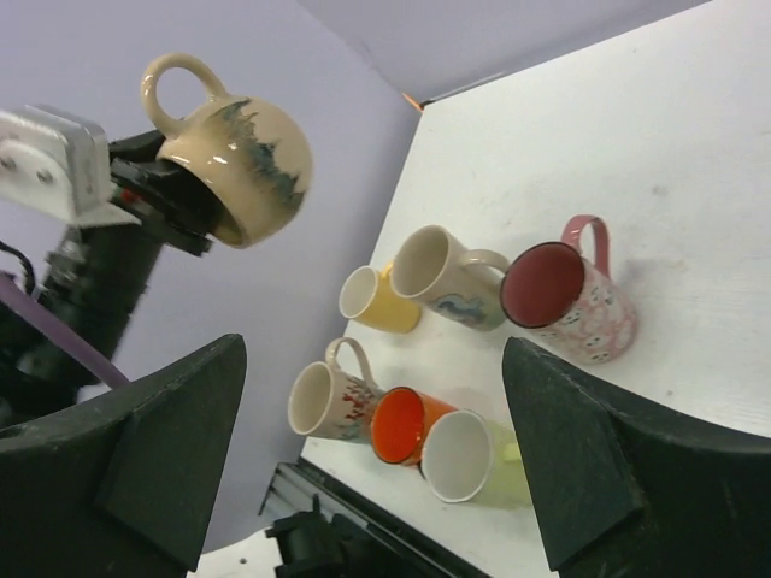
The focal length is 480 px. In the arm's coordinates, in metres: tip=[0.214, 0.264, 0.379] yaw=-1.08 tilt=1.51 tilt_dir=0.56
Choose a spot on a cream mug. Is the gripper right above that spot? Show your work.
Cream mug: pixel (231, 147)
Going straight down, the gripper lands at: (730, 506)
Gap right in the picture: about -0.113 m
Gap up in the picture: about 0.179 m
Picture right, in the arm's axes = (cos(yaw), sin(yaw)) = (cos(-1.08), sin(-1.08)) = (0.471, -0.882)
Picture up, in the arm's axes = (-sin(yaw), cos(yaw)) = (0.882, 0.471)
Move = gap right * picture right + gap up * picture up = -0.113 * (0.471, -0.882) + 0.179 * (0.882, 0.471) = (0.105, 0.184) m
New position = tip + move = (0.214, 0.264) + (0.105, 0.184) = (0.319, 0.448) m
Length of the move = sqrt(0.105^2 + 0.184^2) = 0.212 m
Lined up (within 0.02 m)? 0.212 >= 0.02, so no
